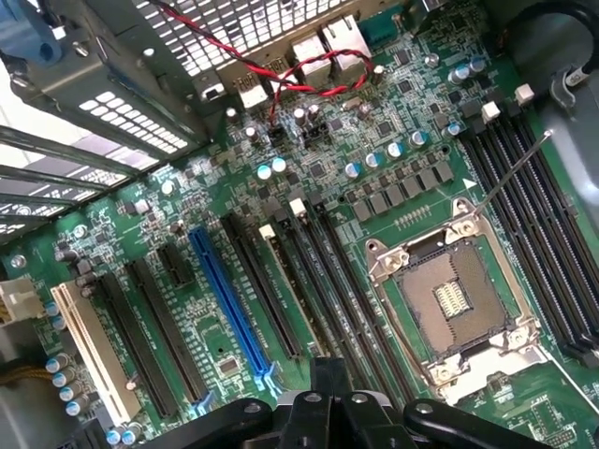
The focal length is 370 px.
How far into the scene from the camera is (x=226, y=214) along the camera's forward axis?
21.7cm

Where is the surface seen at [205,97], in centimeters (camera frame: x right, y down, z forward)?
(-4.8, -6.8, 19.1)

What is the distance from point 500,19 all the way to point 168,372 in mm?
280

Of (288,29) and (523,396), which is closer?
(288,29)

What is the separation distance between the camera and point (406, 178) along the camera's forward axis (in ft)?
0.690

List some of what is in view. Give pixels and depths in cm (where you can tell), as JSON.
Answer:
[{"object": "red wire", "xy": [239, 58]}, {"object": "green motherboard", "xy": [374, 112], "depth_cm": 21.5}, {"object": "CPU socket", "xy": [456, 307], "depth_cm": 21.4}]

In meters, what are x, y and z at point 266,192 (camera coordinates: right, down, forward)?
(-0.019, -0.021, 0.217)

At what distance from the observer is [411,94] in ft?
0.702

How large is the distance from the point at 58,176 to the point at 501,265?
23.8 centimetres

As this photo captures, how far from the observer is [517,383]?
21.5 cm

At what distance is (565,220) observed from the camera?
8.18 inches

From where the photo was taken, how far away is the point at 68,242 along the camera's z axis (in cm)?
21.9

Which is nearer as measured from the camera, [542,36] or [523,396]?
[542,36]

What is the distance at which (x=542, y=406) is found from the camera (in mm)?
214

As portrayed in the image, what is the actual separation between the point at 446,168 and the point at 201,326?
0.169 m

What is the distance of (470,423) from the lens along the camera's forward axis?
3.37 inches

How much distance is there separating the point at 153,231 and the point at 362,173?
0.128 metres
